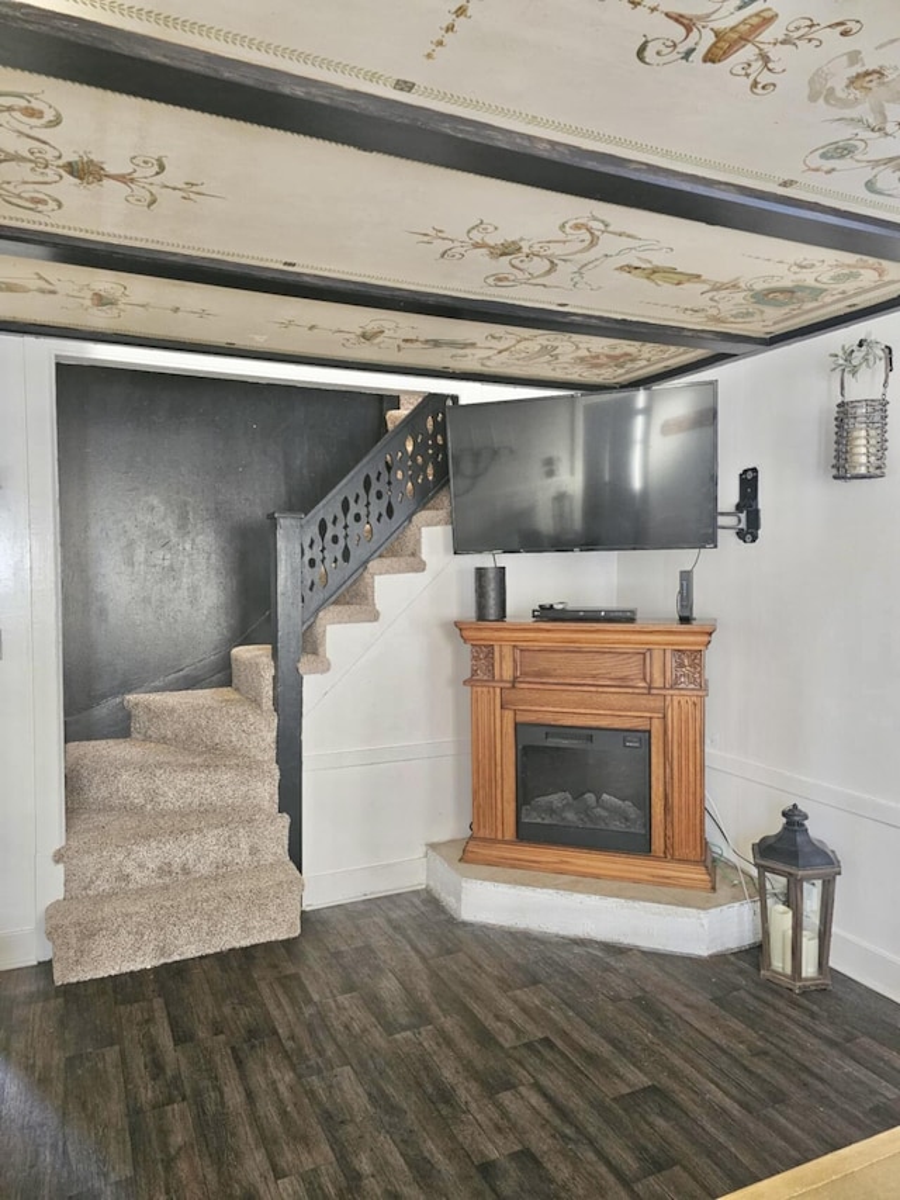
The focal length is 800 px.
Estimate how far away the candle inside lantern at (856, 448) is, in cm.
299.4
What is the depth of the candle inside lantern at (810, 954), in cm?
308.6
